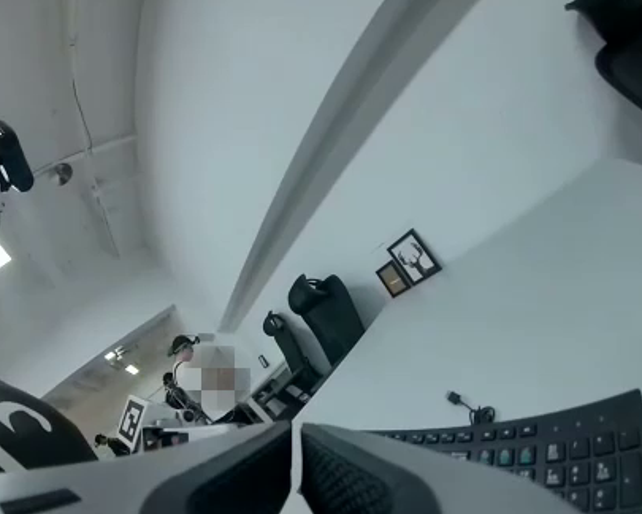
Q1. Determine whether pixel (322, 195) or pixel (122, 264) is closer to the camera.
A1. pixel (322, 195)

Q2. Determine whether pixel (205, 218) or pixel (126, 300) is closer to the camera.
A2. pixel (205, 218)

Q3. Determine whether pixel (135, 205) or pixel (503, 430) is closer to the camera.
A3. pixel (503, 430)

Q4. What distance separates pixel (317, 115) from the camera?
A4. 85 centimetres

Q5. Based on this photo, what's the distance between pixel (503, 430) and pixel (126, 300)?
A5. 339 centimetres

